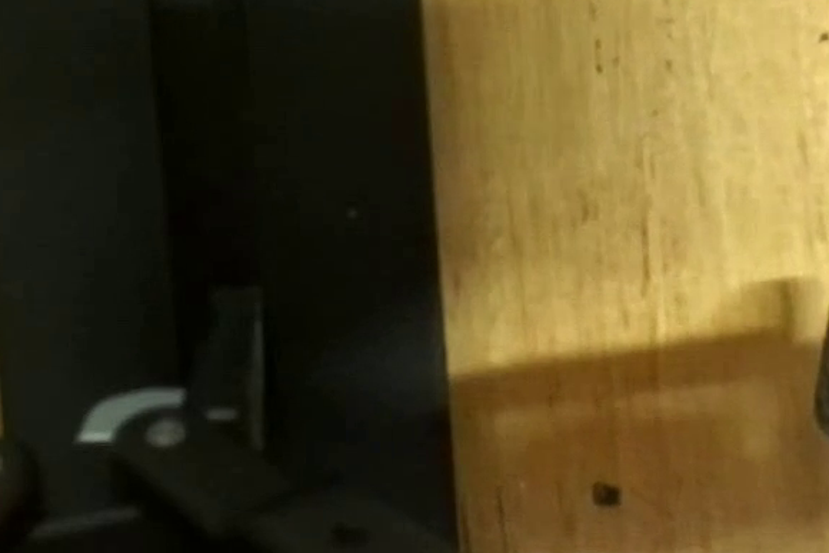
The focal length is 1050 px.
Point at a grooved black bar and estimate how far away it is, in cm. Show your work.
Pixel: (355, 397)
Edge pixels: (256, 161), (429, 150)
Span in the image = √((429 − 256)² + (161 − 150)²) = 173 px
Actual span ≈ 2.5 cm
Depth = focal length × actual span / span in the image = 1050 × 2.5 / 173 = 15.2 cm
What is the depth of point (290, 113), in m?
0.152
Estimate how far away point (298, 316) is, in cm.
15.3
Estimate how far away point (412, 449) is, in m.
0.156
